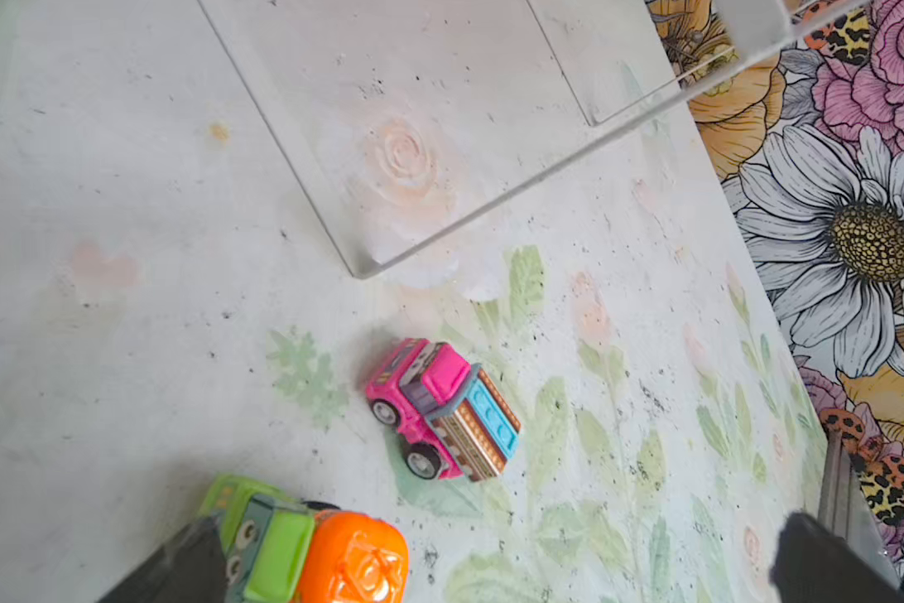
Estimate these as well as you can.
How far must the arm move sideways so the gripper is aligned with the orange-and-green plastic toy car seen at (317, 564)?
Approximately 4.4 centimeters to the left.
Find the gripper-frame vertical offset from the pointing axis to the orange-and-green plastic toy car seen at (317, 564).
Looks like 3.9 centimeters down.
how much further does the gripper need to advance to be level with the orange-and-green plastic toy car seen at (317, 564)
Something like 2.6 centimeters.
